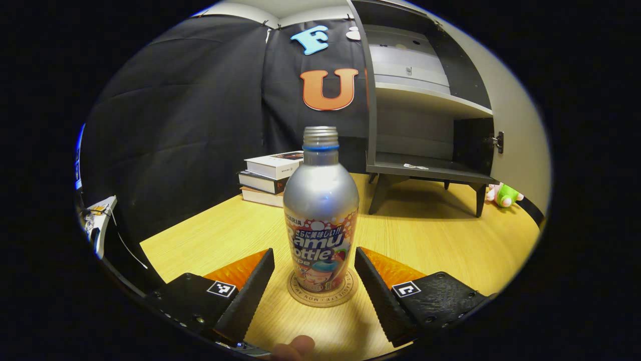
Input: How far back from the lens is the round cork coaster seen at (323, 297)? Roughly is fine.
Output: ~0.15 meters.
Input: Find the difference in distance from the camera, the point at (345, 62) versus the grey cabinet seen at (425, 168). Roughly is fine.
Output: ~0.32 meters.
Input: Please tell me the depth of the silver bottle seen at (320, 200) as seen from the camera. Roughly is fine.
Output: ~0.11 meters.
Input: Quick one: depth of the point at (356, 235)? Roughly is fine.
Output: ~0.30 meters.
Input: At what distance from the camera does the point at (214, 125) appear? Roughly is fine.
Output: ~0.59 meters.
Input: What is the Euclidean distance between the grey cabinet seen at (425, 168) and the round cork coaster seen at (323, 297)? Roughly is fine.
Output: ~0.36 meters.
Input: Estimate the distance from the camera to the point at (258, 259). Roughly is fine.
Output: ~0.12 meters.
